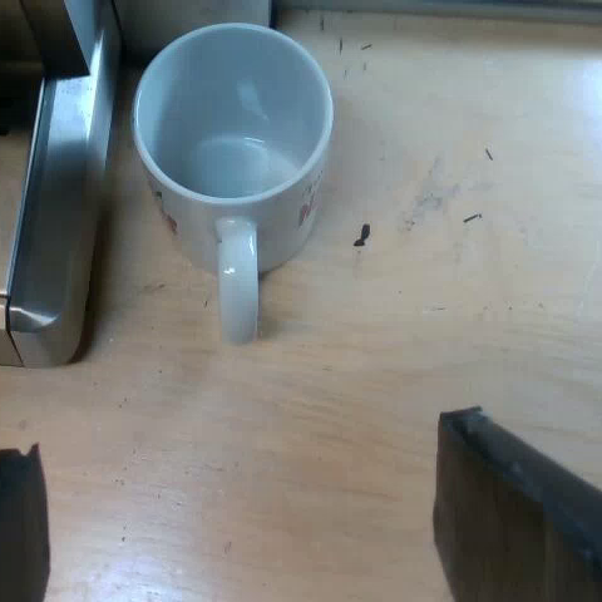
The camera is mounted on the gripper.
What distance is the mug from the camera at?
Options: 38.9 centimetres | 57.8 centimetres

38.9 centimetres

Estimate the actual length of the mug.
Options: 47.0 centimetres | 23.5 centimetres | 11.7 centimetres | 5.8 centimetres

11.7 centimetres

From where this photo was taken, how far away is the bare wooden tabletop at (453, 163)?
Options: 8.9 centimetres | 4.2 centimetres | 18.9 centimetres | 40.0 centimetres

40.0 centimetres

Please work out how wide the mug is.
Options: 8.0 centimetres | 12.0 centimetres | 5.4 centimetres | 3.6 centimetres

8.0 centimetres

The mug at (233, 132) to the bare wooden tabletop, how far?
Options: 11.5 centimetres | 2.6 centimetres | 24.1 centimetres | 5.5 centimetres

11.5 centimetres

